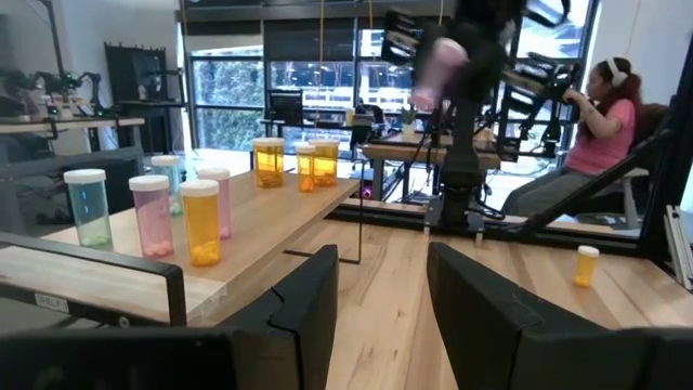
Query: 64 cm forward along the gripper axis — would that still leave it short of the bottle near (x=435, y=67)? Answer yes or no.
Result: No.
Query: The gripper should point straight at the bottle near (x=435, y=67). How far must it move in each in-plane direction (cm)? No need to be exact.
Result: The offset is 8 cm right and 6 cm up.
